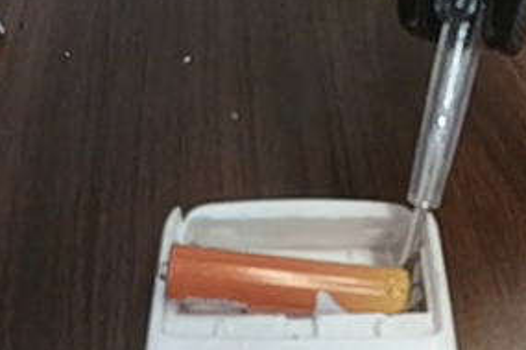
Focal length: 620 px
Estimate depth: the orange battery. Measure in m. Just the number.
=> 0.106
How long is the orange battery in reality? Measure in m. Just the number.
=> 0.042
